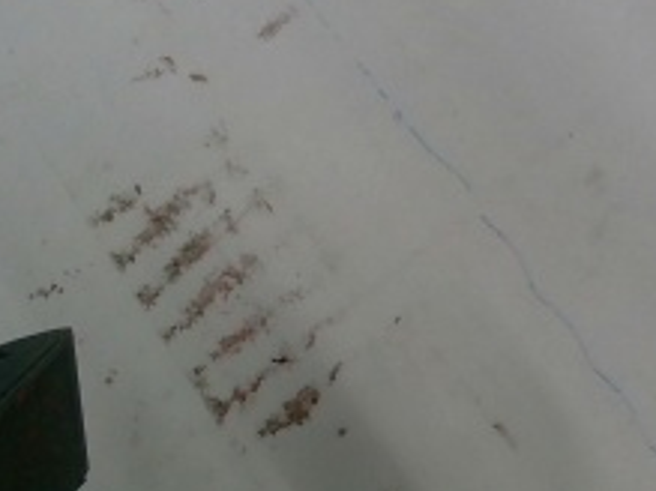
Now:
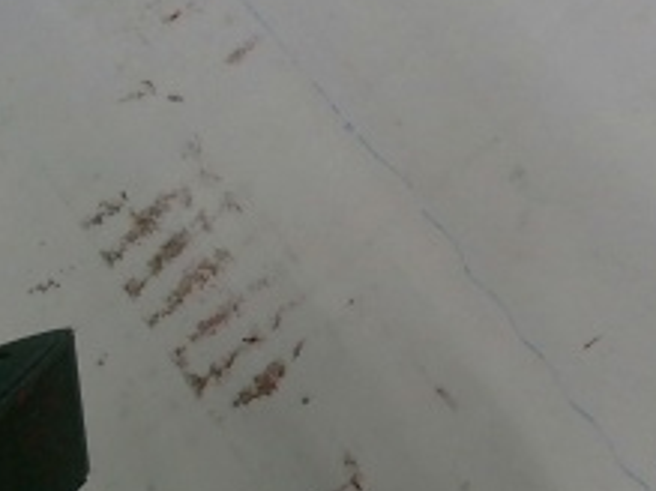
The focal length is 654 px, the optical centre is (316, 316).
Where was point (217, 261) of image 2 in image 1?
[243, 269]
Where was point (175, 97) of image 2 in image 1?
[198, 76]
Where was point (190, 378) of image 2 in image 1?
[210, 402]
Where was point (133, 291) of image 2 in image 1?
[146, 300]
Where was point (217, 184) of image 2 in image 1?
[244, 178]
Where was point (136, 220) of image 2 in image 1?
[151, 217]
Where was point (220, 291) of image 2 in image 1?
[245, 303]
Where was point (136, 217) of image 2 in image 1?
[151, 214]
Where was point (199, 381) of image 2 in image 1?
[220, 406]
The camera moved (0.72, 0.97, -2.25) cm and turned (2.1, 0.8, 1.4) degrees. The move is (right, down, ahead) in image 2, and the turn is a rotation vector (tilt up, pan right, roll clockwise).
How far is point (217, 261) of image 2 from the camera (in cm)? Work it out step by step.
Same point in image 1: (243, 269)
Lens distortion: small
With the camera's turn undone = (243, 269) rotated by (-2.1, -0.8, -1.4) degrees = (233, 295)
Disparity in y = 295 − 261 = 34 px
Pixels from centre = 295 − 316 = -21 px
Depth = (focal length × move down − pixels from centre × move ahead) / disparity = (654 × 0.97 − (-21) × (-2.25)) / 34 = (634.38 − 47.25) / 34 = 587.13 / 34 = 17.3 cm
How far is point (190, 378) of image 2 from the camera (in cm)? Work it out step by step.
Same point in image 1: (210, 402)
Lens distortion: small
With the camera's turn undone = (210, 402) rotated by (-2.1, -0.8, -1.4) degrees = (202, 429)
Disparity in y = 429 − 378 = 51 px
Pixels from centre = 429 − 316 = 113 px
Depth = (focal length × move down − pixels from centre × move ahead) / disparity = (654 × 0.97 − 113 × (-2.25)) / 51 = (634.38 − (-254.25)) / 51 = 888.63 / 51 = 17.4 cm
